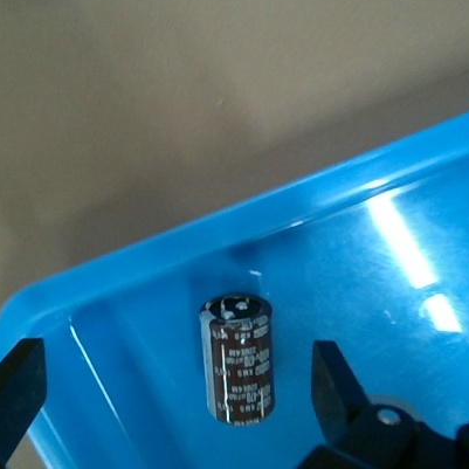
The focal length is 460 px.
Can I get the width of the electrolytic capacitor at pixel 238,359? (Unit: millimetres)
28 mm.
